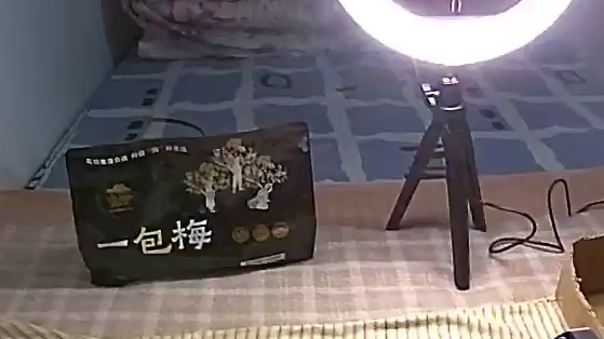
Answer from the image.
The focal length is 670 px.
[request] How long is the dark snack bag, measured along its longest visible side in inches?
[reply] I make the dark snack bag about 9.3 inches.
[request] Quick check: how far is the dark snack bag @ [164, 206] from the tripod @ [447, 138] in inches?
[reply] Just about 11.1 inches.
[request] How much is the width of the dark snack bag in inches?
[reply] About 5.6 inches.
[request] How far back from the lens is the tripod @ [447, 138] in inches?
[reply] I'd say 24.9 inches.
